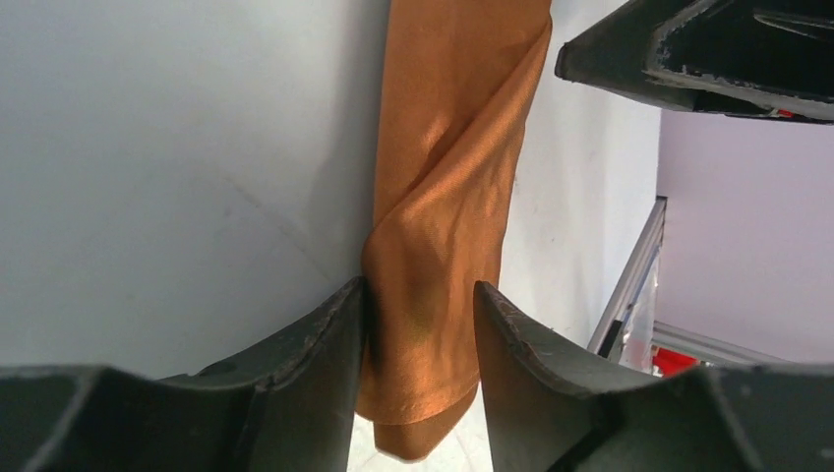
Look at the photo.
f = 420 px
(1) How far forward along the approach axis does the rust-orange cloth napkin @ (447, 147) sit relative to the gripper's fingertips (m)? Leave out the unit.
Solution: 0.030
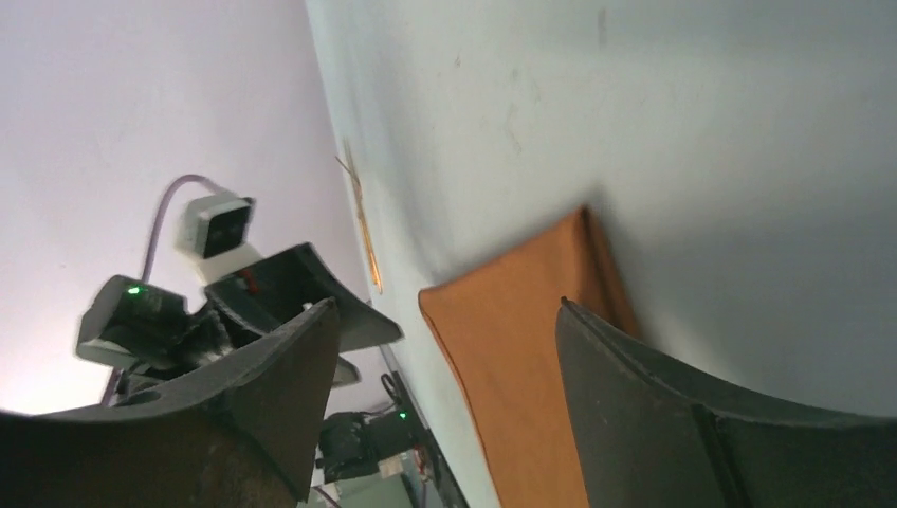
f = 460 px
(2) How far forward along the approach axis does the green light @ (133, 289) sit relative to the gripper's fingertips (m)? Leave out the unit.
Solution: 0.119
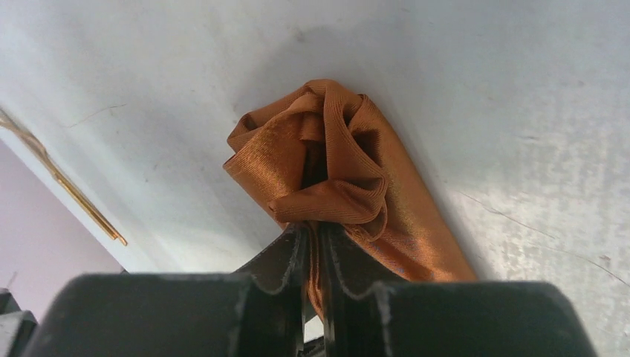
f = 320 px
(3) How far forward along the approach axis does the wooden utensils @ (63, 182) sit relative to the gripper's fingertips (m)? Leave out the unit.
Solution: 0.169
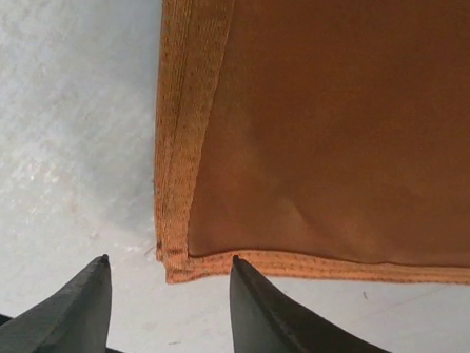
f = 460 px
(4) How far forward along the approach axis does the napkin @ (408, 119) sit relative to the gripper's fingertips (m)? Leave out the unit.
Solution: 0.017
